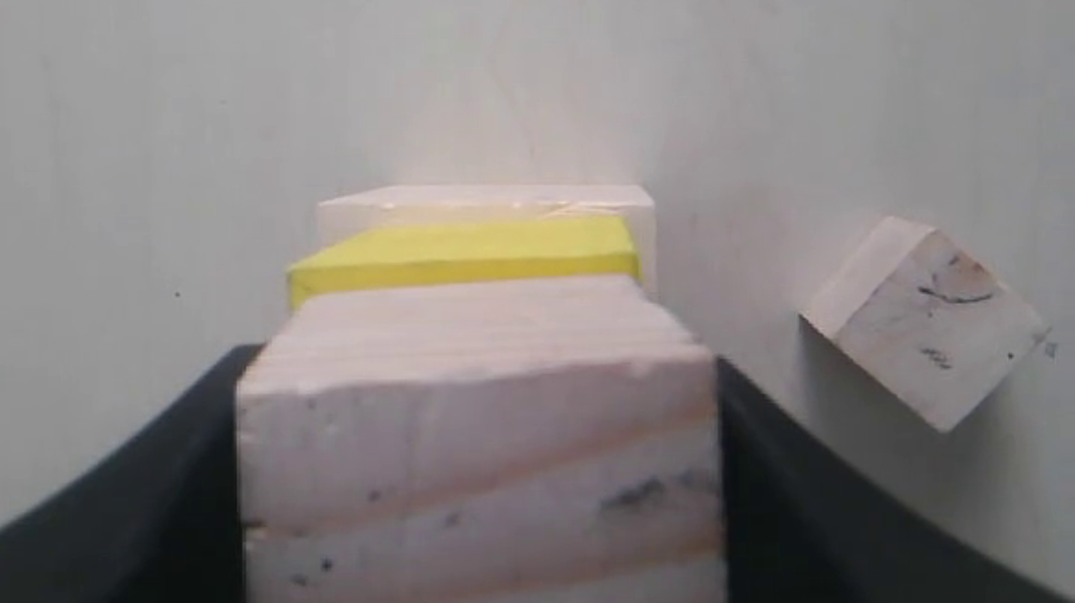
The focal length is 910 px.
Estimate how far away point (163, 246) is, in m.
0.306
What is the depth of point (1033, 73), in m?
0.269
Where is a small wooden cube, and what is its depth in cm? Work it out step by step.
Pixel: (913, 307)
Opposite edges: (877, 380), (975, 262)
Size in the image = √((975 − 877)² + (380 − 262)²) = 153 px
True size ≈ 3.9 cm
Distance = focal length × true size / size in the image = 910 × 3.9 / 153 = 23.2 cm
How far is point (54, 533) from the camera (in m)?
0.075
